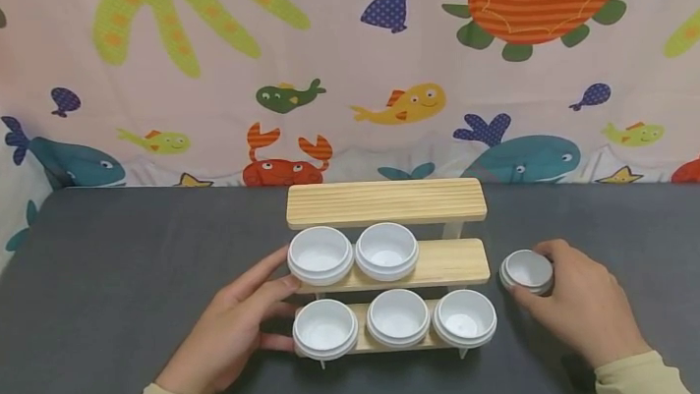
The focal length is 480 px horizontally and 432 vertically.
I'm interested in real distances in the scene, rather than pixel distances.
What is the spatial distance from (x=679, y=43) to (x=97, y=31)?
625mm

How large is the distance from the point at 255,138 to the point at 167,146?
11.6 cm

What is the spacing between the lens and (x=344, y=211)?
0.473 m

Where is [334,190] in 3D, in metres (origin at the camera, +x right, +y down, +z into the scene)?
(-0.015, -0.007, 0.492)

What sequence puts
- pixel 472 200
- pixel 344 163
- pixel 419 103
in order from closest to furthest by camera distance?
pixel 472 200
pixel 419 103
pixel 344 163

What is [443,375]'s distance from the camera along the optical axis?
0.497m

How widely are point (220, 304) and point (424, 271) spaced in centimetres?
20.0

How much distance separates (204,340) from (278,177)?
320 millimetres

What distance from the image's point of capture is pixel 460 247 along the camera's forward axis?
19.40 inches

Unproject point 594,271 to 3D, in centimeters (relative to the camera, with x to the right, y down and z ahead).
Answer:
(24.0, 8.1, 44.3)

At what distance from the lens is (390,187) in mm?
491

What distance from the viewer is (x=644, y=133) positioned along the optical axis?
0.603 metres

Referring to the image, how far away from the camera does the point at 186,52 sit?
0.546m

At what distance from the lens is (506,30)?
504mm

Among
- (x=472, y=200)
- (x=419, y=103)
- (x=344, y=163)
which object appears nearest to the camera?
(x=472, y=200)

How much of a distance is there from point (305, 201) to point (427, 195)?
0.404 ft

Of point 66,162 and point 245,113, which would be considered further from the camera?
point 66,162

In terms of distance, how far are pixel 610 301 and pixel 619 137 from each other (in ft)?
0.976

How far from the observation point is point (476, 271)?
469 millimetres

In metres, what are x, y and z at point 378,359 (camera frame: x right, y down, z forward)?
(0.031, 0.198, 0.515)

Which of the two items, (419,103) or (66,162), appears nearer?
(419,103)

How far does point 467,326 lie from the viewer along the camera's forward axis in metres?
0.462
